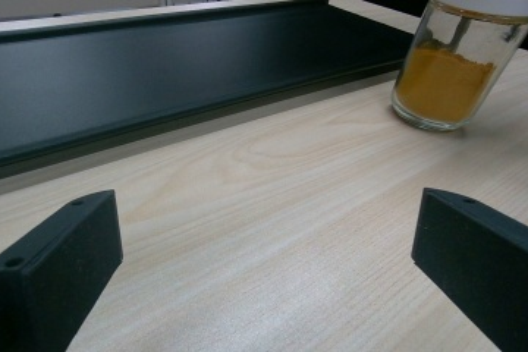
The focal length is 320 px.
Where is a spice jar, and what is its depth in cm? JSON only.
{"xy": [452, 69], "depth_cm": 18.4}
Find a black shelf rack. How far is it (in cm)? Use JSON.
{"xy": [150, 81], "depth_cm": 21.5}
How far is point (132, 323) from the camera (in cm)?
10.4
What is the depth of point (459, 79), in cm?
18.5
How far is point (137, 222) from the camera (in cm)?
13.6
